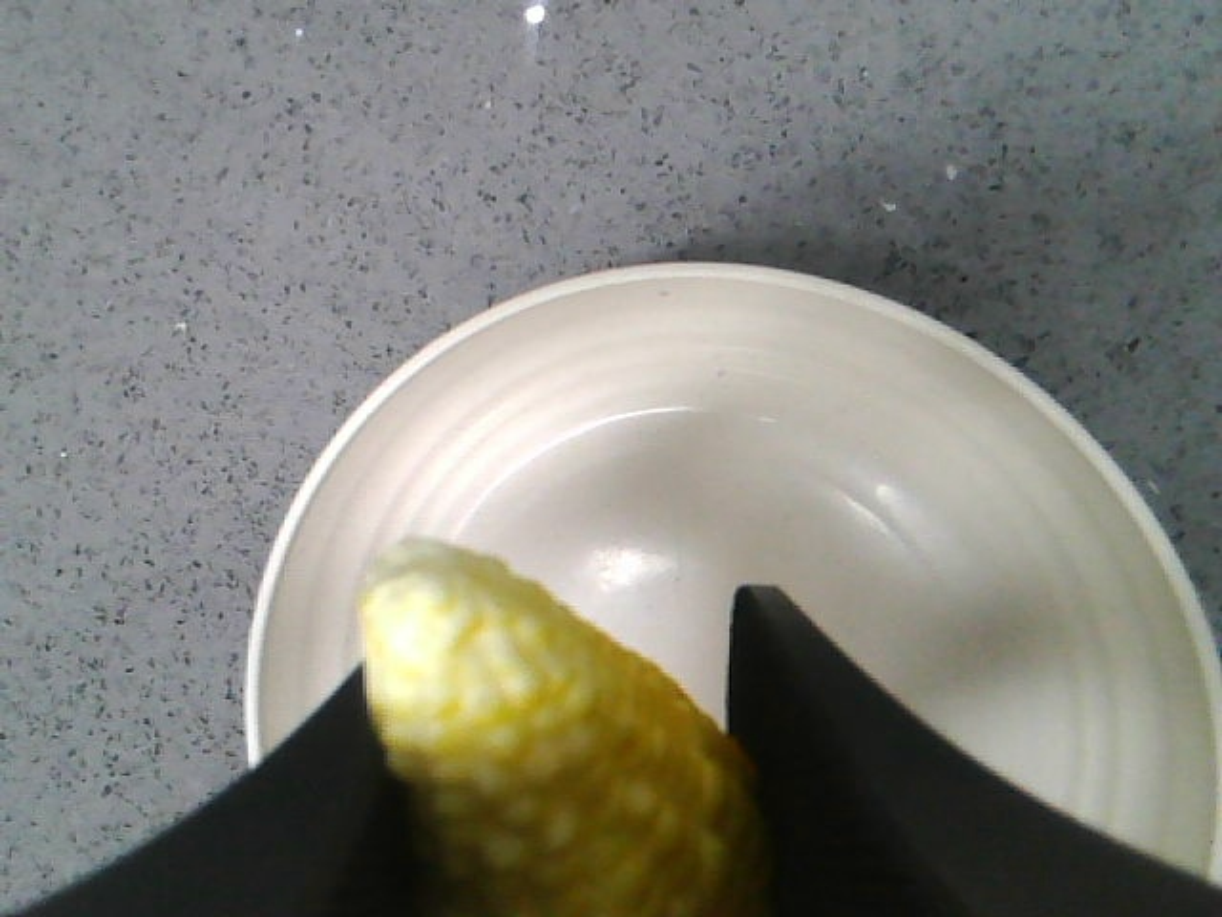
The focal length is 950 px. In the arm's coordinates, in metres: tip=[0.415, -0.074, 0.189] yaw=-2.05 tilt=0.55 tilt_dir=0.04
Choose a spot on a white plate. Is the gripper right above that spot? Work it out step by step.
White plate: pixel (663, 434)
Where the gripper would land: (596, 656)
Error right in the picture ≈ -0.012 m (as if seen from straight overhead; perspective puts the point's pixel right of the landing spot)
Error up in the picture ≈ 0.036 m
Picture right, in the arm's axes = (cos(yaw), sin(yaw)) = (cos(-2.05), sin(-2.05)) = (-0.461, -0.887)
Picture up, in the arm's axes = (-sin(yaw), cos(yaw)) = (0.887, -0.461)
Move = error right × picture right + error up × picture up = -0.012 × (-0.461, -0.887) + 0.036 × (0.887, -0.461) = (0.037, -0.006) m
New position = tip + move = (0.415, -0.074) + (0.037, -0.006) = (0.452, -0.080) m
Length of the move = √(0.037² + (-0.006)²) = 0.037 m
Lined up (within 0.02 m)? 0.037 ≥ 0.02, so no
